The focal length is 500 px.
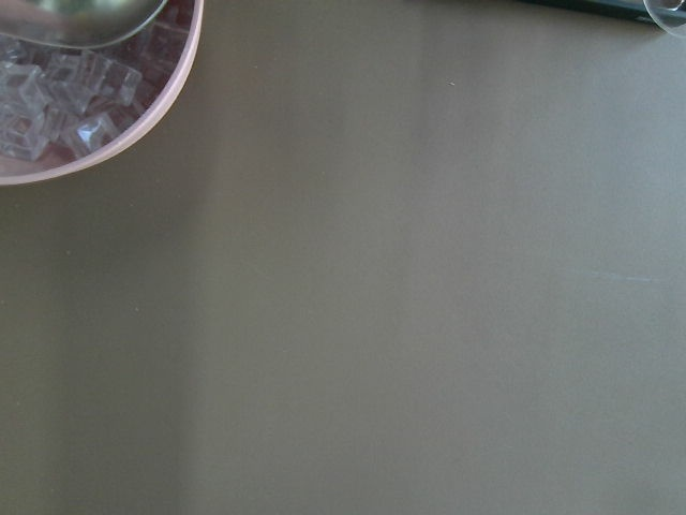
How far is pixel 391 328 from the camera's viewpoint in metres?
0.35

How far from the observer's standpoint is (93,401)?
336 millimetres

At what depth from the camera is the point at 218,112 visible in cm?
33.1

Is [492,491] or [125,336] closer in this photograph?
[125,336]

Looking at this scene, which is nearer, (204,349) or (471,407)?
(204,349)

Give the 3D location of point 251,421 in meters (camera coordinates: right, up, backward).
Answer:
(-0.065, -0.116, -0.348)

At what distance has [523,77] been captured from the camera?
351mm

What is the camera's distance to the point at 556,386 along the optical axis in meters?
0.37

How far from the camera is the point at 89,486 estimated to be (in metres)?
0.34

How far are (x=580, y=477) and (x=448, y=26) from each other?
34.7 centimetres

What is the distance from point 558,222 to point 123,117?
0.30 m

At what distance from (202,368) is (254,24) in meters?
0.23

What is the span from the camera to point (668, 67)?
36.2 cm

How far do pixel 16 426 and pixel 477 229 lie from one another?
344 millimetres

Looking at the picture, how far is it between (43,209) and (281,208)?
0.507ft

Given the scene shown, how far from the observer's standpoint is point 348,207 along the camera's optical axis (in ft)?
1.13

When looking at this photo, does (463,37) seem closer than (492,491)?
Yes

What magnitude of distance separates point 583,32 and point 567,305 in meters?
0.20

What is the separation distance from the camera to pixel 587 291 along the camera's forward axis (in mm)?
367

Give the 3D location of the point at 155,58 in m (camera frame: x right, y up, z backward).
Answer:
(-0.101, 0.106, -0.267)

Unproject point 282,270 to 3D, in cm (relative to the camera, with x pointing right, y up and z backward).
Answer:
(-4.3, -1.0, -34.3)
